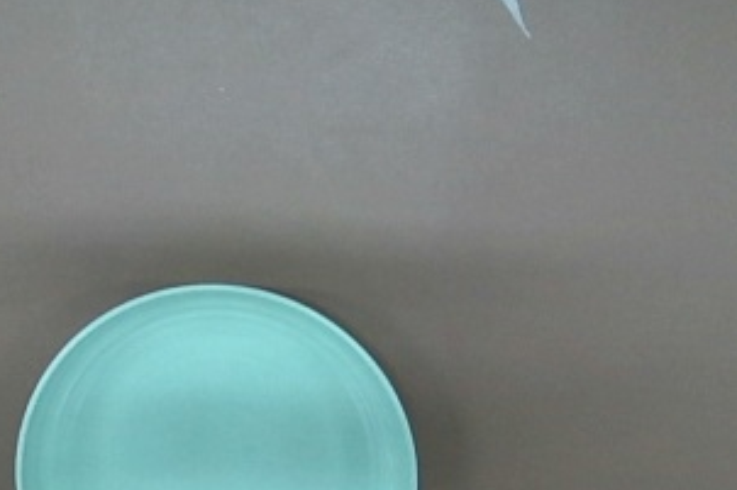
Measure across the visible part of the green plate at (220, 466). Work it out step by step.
True span ≈ 19.8 cm
Opposite edges: (18, 476), (416, 476)
Span in pixels = 416 - 18 = 398 px
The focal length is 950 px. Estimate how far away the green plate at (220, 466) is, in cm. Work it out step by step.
Distance from the camera = focal length * true span / span in pixels = 950 * 19.8 / 398 = 47.3 cm
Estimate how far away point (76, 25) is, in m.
0.462
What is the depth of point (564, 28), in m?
0.454
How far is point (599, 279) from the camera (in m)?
0.470
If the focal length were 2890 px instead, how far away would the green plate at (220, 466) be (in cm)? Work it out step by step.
Distance from the camera = focal length * true span / span in pixels = 2890 * 19.8 / 398 = 143.8 cm
